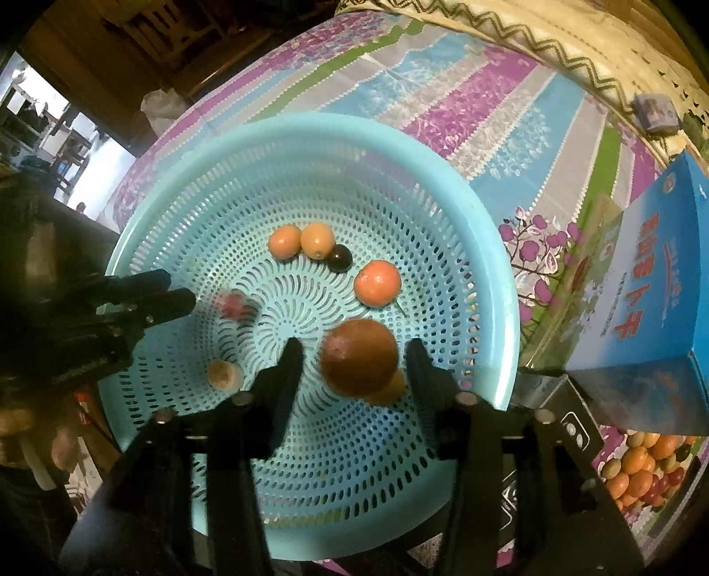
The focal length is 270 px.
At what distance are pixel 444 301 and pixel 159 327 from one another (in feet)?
0.94

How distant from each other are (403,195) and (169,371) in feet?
0.95

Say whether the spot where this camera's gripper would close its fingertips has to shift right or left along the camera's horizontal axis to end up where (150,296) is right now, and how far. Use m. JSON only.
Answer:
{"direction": "left", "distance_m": 0.121}

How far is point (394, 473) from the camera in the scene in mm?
142

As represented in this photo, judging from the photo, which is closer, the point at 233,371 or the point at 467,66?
the point at 233,371

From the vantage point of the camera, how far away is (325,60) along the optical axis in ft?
1.25

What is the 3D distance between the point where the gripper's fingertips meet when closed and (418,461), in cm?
8.3

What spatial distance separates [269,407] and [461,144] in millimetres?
341

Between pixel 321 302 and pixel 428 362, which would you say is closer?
pixel 428 362

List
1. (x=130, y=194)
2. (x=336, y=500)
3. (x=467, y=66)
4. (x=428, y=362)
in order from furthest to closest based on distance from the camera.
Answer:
(x=130, y=194), (x=467, y=66), (x=336, y=500), (x=428, y=362)

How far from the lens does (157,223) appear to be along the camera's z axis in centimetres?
22.6

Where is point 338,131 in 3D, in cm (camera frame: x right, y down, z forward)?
(-0.9, -12.0, 19.4)

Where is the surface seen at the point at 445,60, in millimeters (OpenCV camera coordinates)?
(170, -394, 341)

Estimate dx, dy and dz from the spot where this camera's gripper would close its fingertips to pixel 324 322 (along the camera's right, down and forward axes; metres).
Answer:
(-0.025, 0.002, 0.125)

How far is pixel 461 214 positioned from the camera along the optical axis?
0.497 ft

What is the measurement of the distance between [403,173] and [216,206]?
7.76 inches

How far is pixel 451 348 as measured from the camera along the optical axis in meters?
0.17

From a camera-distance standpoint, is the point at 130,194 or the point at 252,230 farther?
the point at 130,194

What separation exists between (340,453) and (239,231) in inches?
10.03

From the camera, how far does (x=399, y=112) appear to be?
0.32 m

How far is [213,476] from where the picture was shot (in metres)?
0.04

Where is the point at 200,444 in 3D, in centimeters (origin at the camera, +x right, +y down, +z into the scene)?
(-4.4, 4.8, 6.1)

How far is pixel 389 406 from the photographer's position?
203 millimetres

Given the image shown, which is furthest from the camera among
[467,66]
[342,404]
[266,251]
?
[467,66]

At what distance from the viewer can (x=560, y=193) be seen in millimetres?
244

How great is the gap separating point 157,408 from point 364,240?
0.882 ft

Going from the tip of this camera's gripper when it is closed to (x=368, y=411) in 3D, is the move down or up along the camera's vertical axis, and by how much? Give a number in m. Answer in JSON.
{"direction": "down", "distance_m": 0.079}
